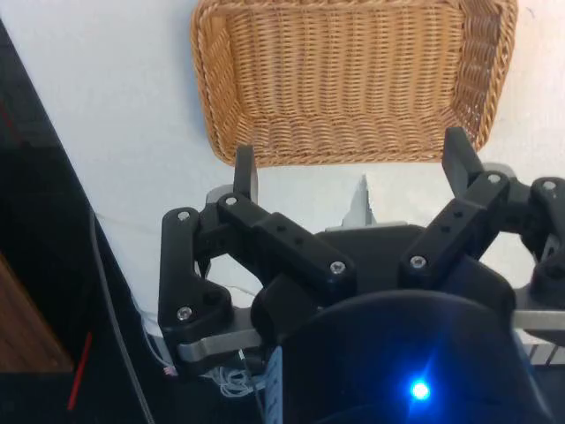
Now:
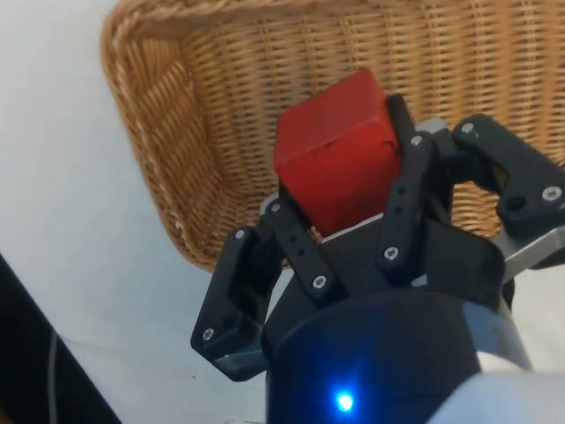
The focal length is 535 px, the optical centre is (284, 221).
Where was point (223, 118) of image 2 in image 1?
[246, 66]
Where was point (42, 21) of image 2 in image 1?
out of view
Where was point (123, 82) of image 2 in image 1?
[200, 43]
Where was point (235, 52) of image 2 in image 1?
[260, 26]
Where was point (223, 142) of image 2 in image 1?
[244, 81]
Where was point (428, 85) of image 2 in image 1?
[374, 55]
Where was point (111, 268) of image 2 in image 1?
[147, 165]
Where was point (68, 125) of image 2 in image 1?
[137, 62]
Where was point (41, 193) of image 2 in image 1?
[107, 107]
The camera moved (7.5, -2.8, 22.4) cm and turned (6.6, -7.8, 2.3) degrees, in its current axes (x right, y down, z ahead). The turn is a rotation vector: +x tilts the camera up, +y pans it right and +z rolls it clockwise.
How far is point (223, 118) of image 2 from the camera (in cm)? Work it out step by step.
Same point in image 1: (246, 66)
Lens distortion: small
Corrected for the turn = (246, 66) rotated by (-6.6, 7.8, -2.3) degrees = (314, 131)
Parallax in x = 314 - 223 = 91 px
Pixels from centre = 314 - 284 = 30 px
Depth = (focal length * move right - pixels from centre * move ahead) / parallax = (535 * 7.5 - 30 * 22.4) / 91 = (4012.5 - 672) / 91 = 3340.5 / 91 = 36.7 cm
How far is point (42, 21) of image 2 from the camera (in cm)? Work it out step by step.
Same point in image 1: out of view, so can't triangulate
Depth by eye ≈ 34.5 cm
